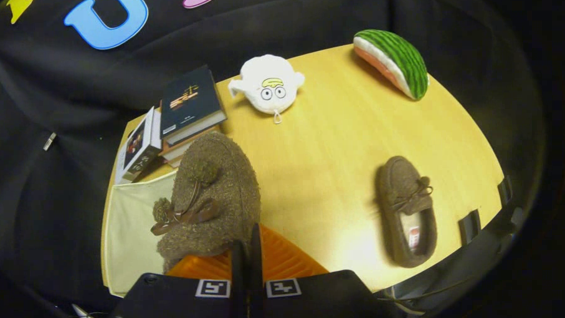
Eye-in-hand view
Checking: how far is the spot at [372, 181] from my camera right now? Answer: 387 millimetres.
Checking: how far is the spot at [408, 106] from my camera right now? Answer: 460 millimetres.
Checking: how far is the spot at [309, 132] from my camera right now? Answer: 482 millimetres.
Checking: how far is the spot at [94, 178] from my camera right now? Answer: 759 millimetres.
